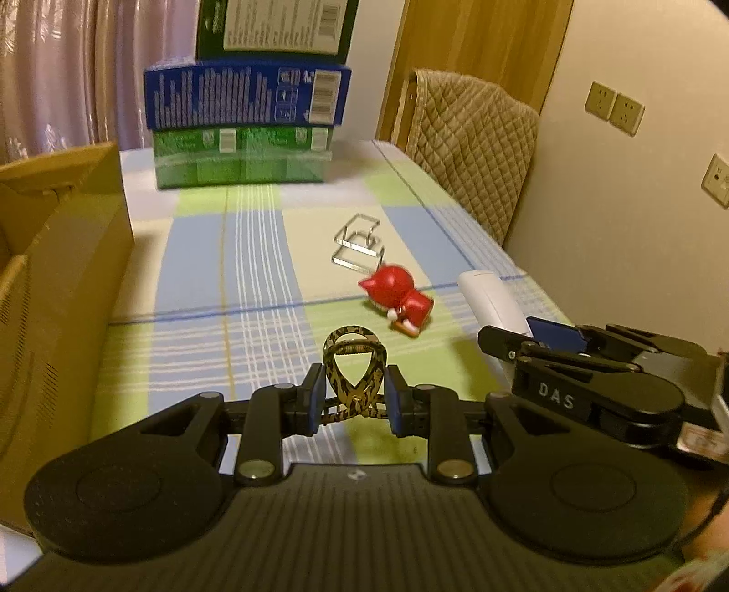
Question: If the cardboard box seen at (186,93) were set centered on the red figurine, would some of the red figurine still show around it when seen from above?
Answer: no

Question: Where would the cardboard box seen at (186,93) land, top or bottom, once the image is given a quarter-turn counterclockwise?
Answer: bottom

